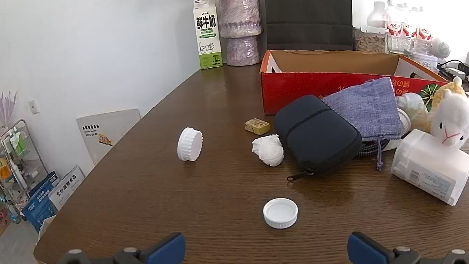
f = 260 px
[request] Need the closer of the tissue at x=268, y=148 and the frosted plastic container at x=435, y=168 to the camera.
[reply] Going with the frosted plastic container.
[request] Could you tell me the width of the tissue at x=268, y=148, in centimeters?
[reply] About 2.9 cm across.
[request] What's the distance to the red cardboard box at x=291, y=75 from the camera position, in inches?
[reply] That's 14.2 in.
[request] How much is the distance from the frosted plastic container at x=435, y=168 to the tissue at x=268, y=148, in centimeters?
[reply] My estimate is 18.4 cm.
